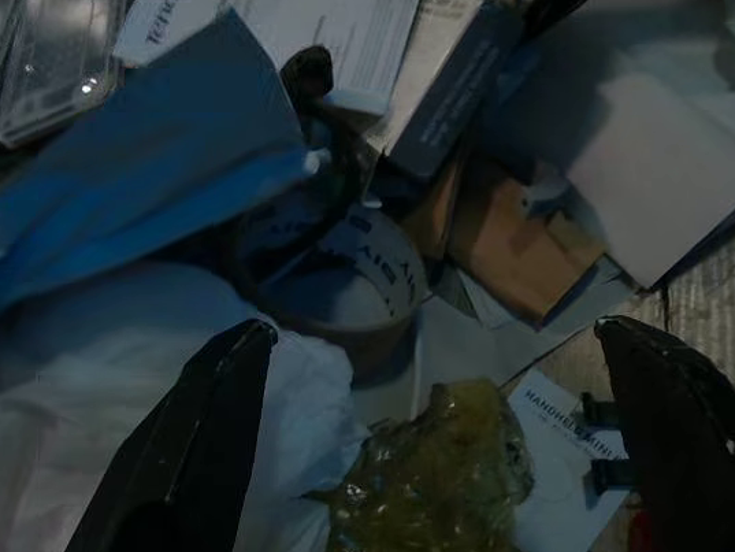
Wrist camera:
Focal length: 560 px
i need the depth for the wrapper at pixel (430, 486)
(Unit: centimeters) 16.1 centimeters
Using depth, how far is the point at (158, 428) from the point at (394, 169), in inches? 7.1 inches
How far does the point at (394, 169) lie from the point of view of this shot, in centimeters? 23.8 centimeters
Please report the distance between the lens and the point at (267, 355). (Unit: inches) 4.1 inches
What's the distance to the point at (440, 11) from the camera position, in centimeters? 21.9 centimeters
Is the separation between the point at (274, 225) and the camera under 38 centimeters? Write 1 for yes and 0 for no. 1
